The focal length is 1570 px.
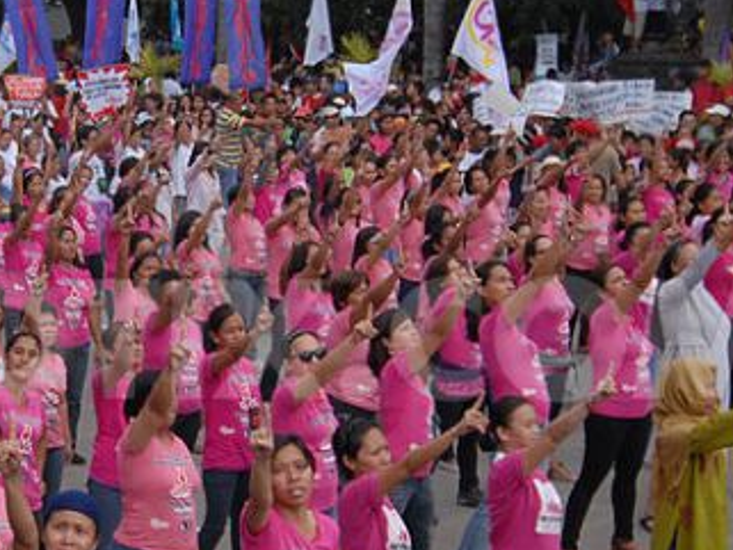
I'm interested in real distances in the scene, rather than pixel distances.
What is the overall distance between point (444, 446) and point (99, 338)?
3979mm

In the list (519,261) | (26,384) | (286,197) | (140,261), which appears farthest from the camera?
(286,197)

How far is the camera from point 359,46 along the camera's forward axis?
2446 cm

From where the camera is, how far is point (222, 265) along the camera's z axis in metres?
11.6

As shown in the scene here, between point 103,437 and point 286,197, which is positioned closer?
point 103,437

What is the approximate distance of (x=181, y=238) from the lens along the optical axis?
35.4ft

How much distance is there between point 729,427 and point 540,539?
2.81 feet

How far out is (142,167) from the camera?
12.2 meters

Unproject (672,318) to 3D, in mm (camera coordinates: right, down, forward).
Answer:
(1572, 229, 8356)

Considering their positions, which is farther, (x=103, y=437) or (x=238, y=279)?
(x=238, y=279)

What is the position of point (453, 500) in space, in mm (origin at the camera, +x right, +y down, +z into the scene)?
(501, 1319, 9212)

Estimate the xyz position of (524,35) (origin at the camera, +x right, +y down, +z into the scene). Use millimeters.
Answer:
(2805, -4319, 29052)

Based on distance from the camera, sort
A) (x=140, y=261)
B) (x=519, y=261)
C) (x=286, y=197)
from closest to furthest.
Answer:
(x=140, y=261) < (x=519, y=261) < (x=286, y=197)

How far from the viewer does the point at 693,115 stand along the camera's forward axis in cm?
1749

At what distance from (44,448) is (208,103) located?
10679 mm

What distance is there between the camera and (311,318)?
8942mm

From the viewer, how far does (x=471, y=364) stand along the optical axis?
8.89 meters

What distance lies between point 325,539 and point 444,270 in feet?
14.2

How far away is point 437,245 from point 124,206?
214cm

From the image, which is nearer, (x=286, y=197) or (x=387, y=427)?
(x=387, y=427)

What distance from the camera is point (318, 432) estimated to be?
23.0 feet

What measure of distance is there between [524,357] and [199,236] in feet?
8.39

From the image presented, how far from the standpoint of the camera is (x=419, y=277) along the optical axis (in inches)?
450
